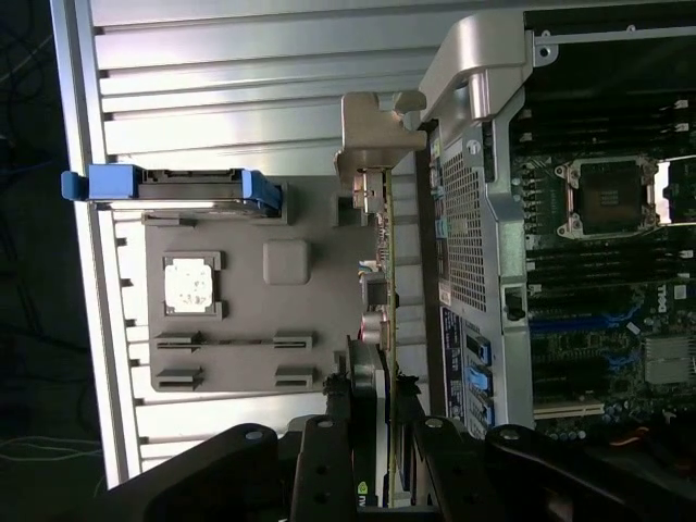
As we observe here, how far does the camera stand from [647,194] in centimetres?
39.5

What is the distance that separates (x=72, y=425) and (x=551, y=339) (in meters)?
1.396

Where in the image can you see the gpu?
(380, 282)

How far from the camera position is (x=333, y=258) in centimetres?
41.1

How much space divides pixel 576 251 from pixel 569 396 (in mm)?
139

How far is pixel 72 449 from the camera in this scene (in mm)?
1278

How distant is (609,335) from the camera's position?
407mm

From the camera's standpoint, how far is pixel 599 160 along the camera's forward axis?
1.296ft

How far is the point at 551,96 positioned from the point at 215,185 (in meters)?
0.312

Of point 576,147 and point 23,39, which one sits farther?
point 23,39

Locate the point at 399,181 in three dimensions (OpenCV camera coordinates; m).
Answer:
(0.051, -0.082, 0.413)

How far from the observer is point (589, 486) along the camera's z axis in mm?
82

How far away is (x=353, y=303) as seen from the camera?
415 mm

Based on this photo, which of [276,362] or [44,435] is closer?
[276,362]

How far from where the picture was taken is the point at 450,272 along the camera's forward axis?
0.360m

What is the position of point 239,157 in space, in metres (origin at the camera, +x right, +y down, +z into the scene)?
(-0.102, -0.105, 0.410)

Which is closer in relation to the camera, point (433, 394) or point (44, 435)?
point (433, 394)

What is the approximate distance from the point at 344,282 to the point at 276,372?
0.106 m
